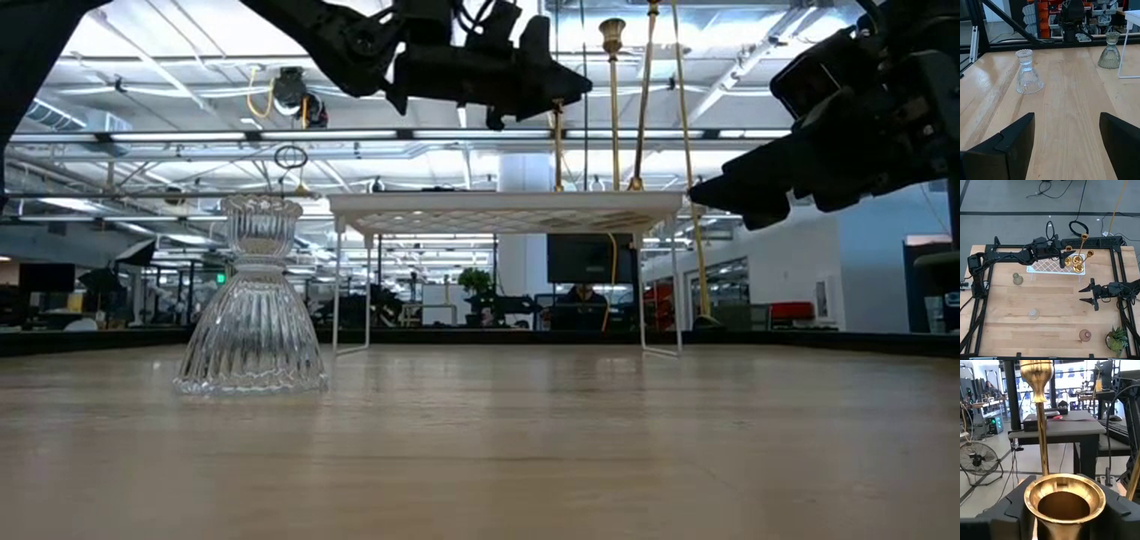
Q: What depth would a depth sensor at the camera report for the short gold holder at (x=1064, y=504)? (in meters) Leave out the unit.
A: 0.09
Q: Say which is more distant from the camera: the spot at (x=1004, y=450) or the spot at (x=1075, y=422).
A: spot at (x=1004, y=450)
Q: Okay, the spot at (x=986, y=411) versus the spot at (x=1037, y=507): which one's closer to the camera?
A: spot at (x=1037, y=507)
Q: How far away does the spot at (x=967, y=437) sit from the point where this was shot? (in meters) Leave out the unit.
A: 4.01
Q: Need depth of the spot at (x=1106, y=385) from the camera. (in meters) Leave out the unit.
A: 3.10
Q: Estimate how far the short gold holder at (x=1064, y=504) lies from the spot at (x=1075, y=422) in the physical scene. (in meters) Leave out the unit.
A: 0.88
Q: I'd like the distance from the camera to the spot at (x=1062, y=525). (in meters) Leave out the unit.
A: 0.06
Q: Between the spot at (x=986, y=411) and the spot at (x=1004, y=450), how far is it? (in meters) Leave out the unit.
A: 1.89
